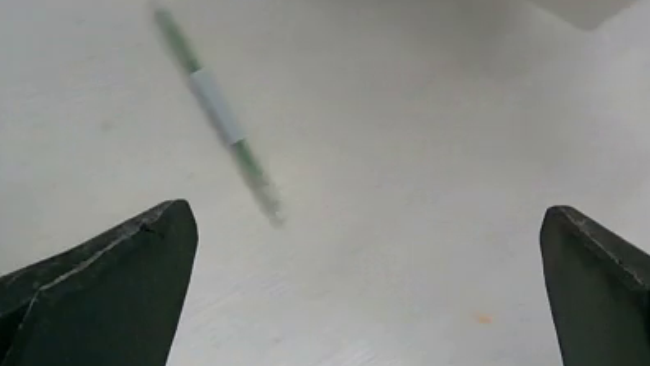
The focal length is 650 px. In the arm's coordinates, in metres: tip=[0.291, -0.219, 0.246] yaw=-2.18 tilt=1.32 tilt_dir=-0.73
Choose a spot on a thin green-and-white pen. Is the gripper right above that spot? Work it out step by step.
Thin green-and-white pen: at (215, 110)
Where the gripper would land: (188, 331)
Offset right in the picture ≈ -0.001 m
Offset up in the picture ≈ 0.125 m
Picture right, in the arm's axes = (cos(yaw), sin(yaw)) = (cos(-2.18), sin(-2.18)) = (-0.572, -0.820)
Picture up, in the arm's axes = (-sin(yaw), cos(yaw)) = (0.820, -0.572)
Move = offset right × picture right + offset up × picture up = -0.001 × (-0.572, -0.820) + 0.125 × (0.820, -0.572) = (0.103, -0.071) m
New position = tip + move = (0.291, -0.219) + (0.103, -0.071) = (0.394, -0.290) m
Length of the move = √(0.103² + (-0.071)²) = 0.125 m
Lined up (within 0.02 m)? 0.125 ≥ 0.02, so no
